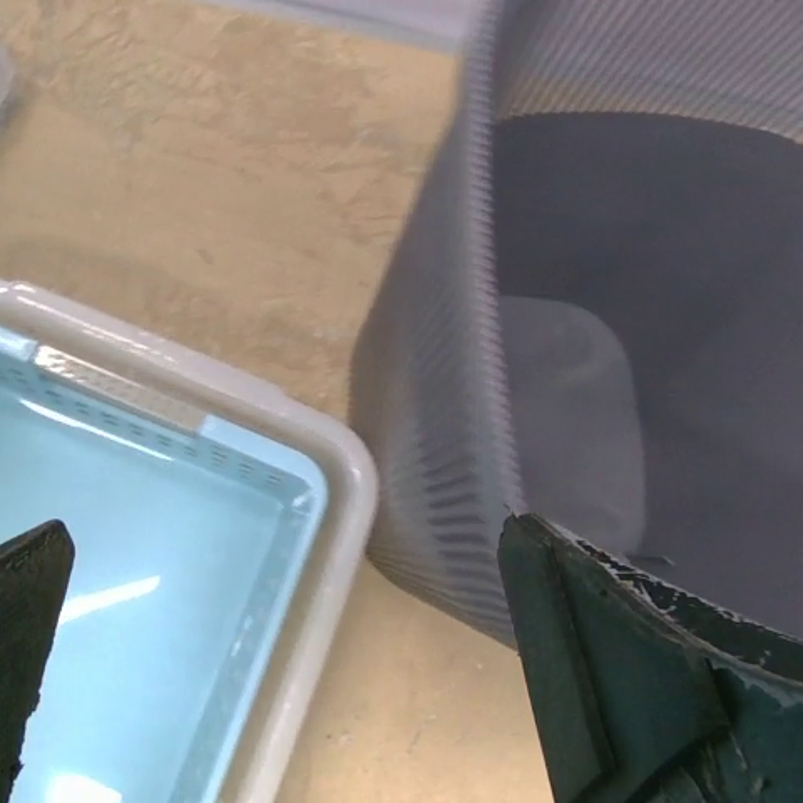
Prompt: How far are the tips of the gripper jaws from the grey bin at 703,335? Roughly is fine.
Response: 34 centimeters

